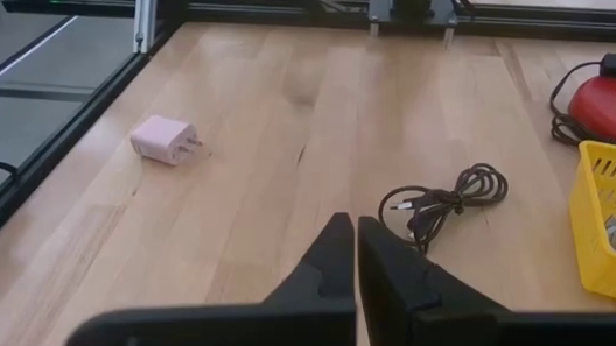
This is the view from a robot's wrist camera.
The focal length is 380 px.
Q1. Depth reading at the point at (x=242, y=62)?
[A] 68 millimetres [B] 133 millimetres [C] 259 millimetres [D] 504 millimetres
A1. D

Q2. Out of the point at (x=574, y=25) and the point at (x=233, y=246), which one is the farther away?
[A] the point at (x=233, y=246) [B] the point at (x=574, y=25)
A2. B

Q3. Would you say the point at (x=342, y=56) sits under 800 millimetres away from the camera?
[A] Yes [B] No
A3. A

